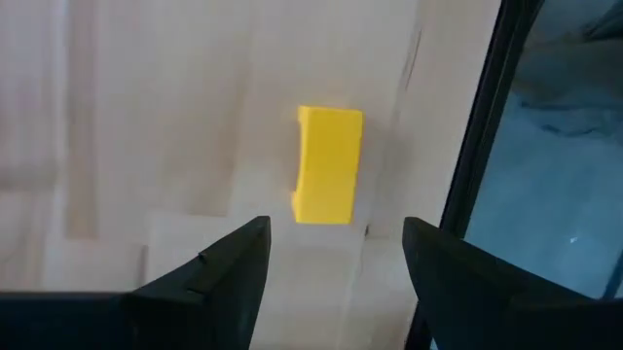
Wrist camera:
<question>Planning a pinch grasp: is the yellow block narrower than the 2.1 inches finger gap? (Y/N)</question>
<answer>Y</answer>
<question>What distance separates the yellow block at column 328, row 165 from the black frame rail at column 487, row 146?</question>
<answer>approximately 5 inches</answer>
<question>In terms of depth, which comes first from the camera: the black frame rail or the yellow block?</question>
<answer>the yellow block</answer>
